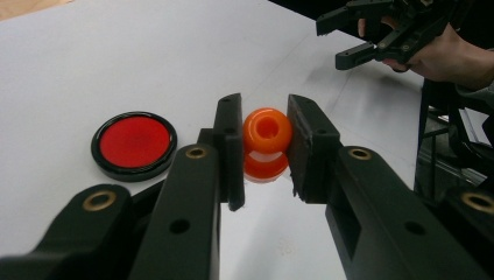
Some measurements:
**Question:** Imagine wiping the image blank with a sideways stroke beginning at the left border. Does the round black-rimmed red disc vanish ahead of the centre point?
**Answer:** yes

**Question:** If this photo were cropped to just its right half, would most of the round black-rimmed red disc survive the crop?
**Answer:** no

